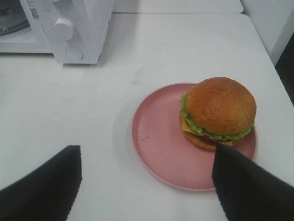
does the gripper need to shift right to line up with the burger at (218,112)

Yep

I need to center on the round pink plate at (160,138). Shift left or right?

The round pink plate at (160,138) is positioned to the gripper's right.

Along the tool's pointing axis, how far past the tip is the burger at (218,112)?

The approach-axis offset between the TCP and the burger at (218,112) is 19.3 centimeters.

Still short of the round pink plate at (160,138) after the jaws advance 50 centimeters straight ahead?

Nope

